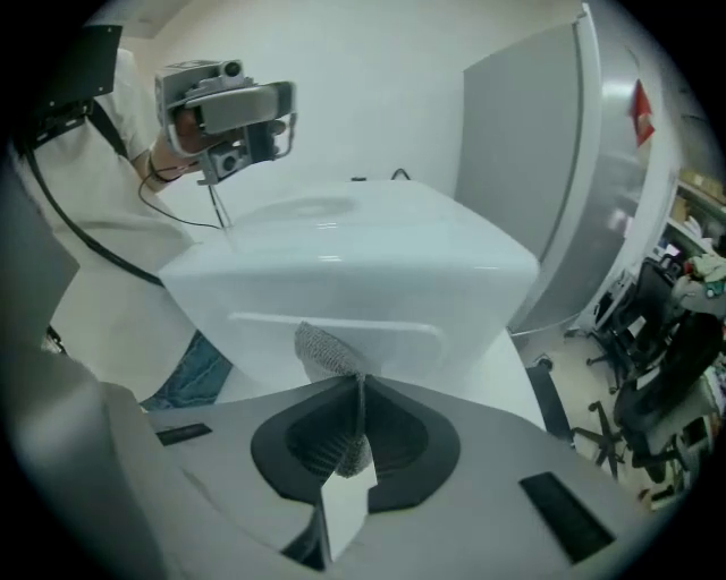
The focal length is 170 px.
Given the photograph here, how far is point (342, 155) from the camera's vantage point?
0.77 m

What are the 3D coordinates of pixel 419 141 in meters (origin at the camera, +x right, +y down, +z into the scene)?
(0.290, -0.704, 0.668)

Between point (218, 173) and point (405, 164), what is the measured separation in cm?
87.8

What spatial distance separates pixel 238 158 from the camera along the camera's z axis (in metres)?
0.14

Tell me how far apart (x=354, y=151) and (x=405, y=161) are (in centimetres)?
26.5

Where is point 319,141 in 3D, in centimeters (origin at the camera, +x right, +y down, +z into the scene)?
(-21.1, -75.5, 73.1)

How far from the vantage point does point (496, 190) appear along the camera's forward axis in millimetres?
461

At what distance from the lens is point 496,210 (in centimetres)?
48.1

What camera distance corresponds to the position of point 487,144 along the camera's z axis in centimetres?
43.6

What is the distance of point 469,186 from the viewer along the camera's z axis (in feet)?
2.01

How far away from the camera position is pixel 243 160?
0.14 metres

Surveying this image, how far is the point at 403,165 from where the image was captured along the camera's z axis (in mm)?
758

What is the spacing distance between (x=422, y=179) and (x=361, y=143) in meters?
0.36

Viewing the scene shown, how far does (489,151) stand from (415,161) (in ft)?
1.24

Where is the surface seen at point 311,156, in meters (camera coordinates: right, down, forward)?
(-0.262, -0.698, 0.789)

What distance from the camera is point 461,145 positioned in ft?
2.08
